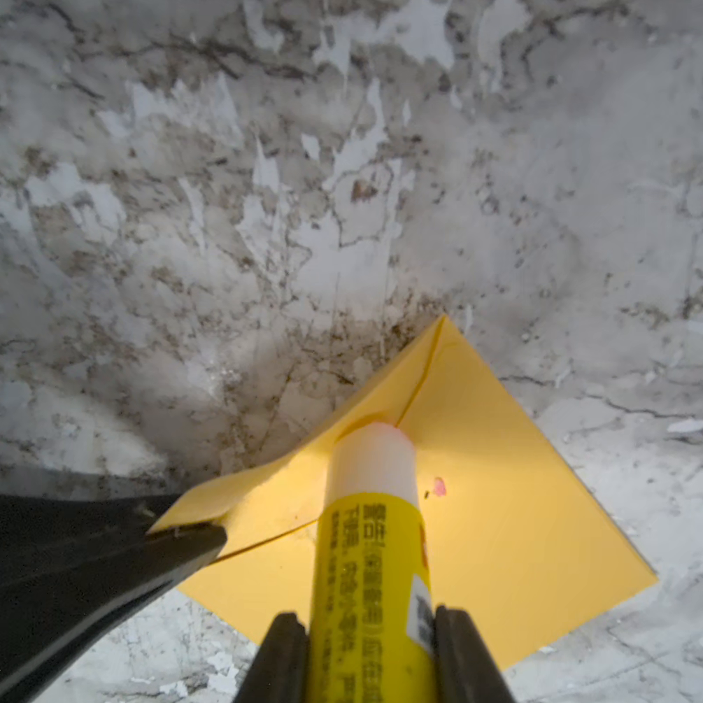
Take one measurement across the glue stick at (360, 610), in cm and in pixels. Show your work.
Actual size ≈ 1.8 cm
Opposite edges: (311, 610), (431, 610)
Apparent size = 431 - 311 = 120 px
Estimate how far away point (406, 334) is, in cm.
11.5
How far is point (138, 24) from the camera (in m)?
0.089
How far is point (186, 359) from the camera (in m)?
0.117
